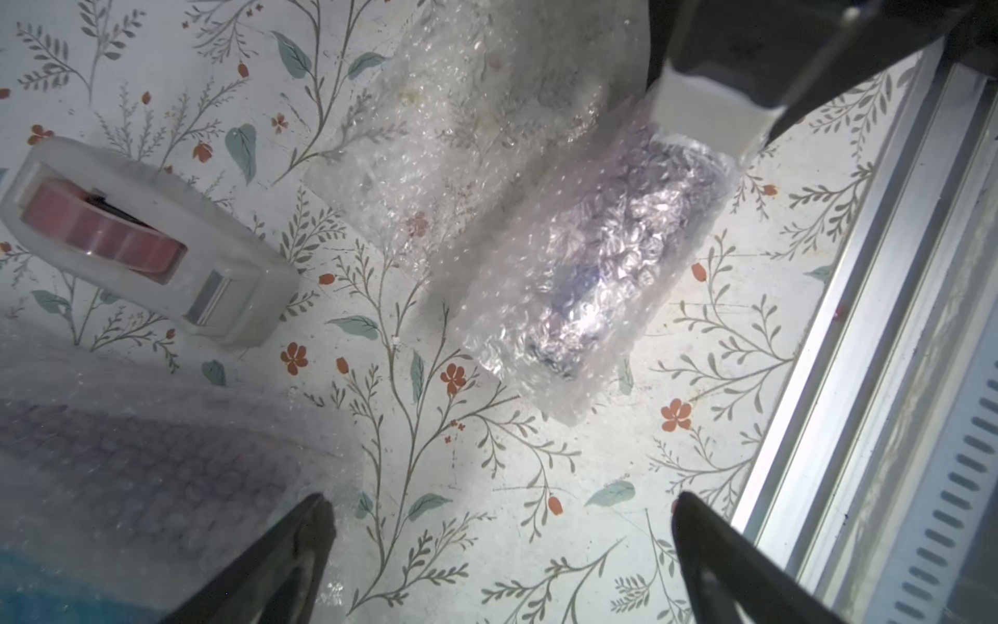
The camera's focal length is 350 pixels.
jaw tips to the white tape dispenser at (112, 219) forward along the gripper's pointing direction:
3.6 inches
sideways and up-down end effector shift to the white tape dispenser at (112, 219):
6.7 inches to the left, 2.1 inches up
